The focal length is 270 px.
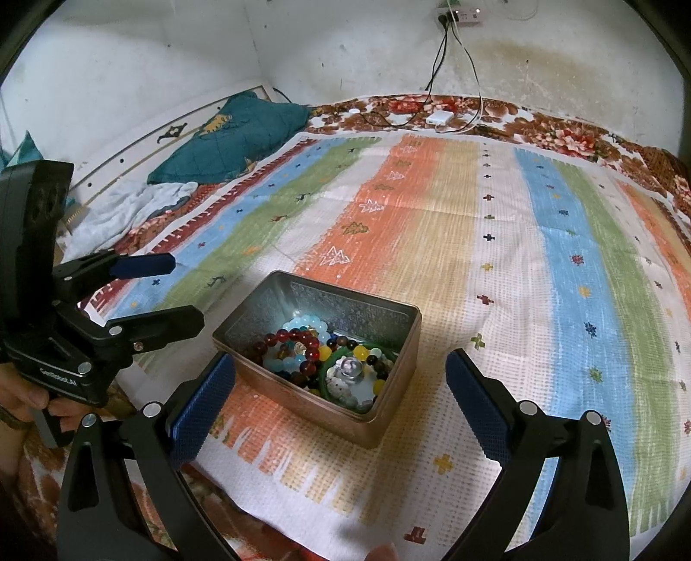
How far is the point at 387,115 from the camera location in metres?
0.832

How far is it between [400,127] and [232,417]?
87.7 cm

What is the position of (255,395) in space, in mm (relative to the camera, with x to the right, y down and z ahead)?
(-82, 104, 220)

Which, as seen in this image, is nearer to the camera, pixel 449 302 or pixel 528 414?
pixel 528 414

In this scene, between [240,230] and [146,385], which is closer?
[146,385]

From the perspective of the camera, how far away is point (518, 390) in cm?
17.4

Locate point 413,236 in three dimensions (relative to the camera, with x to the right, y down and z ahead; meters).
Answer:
(0.094, -0.063, 0.350)

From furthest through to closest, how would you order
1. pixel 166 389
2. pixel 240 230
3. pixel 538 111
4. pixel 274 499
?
pixel 538 111, pixel 240 230, pixel 166 389, pixel 274 499

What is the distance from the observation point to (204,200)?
60.5cm

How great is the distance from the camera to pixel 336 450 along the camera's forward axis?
17.3cm

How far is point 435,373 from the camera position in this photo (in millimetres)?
206

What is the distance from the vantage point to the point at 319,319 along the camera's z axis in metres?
0.258

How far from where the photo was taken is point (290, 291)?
25.2cm

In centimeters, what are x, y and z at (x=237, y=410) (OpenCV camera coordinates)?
(-9.6, 11.5, 20.5)

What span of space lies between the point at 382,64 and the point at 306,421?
1.206 m

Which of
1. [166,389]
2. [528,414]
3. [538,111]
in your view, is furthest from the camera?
[538,111]

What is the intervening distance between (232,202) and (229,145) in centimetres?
30.1

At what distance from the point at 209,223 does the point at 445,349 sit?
0.500m

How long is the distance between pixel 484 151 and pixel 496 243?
15.57 inches

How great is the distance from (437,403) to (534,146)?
780 mm

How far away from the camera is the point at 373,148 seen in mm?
632

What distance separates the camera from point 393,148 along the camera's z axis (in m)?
0.610

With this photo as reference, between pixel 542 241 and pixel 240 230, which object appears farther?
pixel 240 230
